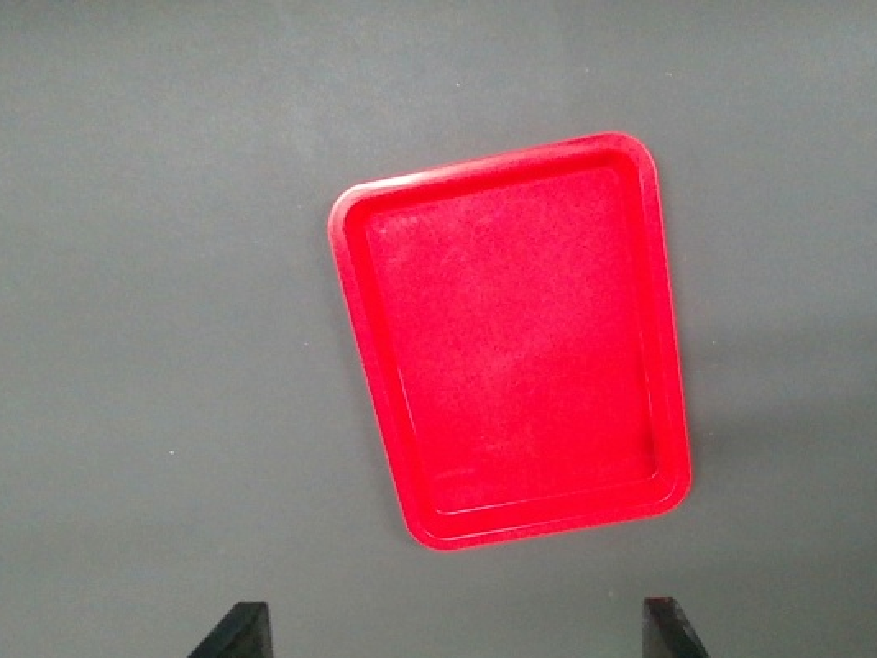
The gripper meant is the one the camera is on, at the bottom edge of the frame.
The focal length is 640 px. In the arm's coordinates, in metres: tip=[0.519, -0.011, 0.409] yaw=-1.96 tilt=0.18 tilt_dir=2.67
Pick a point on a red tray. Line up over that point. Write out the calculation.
Red tray: pixel (506, 279)
Going straight down, the gripper lands at: (494, 346)
Gap right in the image ≈ 0.012 m
Gap up in the image ≈ 0.059 m
Image right, in the arm's axes = (cos(yaw), sin(yaw)) = (cos(-1.96), sin(-1.96)) = (-0.379, -0.925)
Image up, in the arm's axes = (-sin(yaw), cos(yaw)) = (0.925, -0.379)
Move = gap right * image right + gap up * image up = 0.012 * (-0.379, -0.925) + 0.059 * (0.925, -0.379) = (0.050, -0.033) m
New position = tip + move = (0.519, -0.011) + (0.050, -0.033) = (0.569, -0.044) m
Distance to move = sqrt(0.050^2 + (-0.033)^2) = 0.060 m
Lined up already (within 0.02 m)? 0.060 >= 0.02, so no
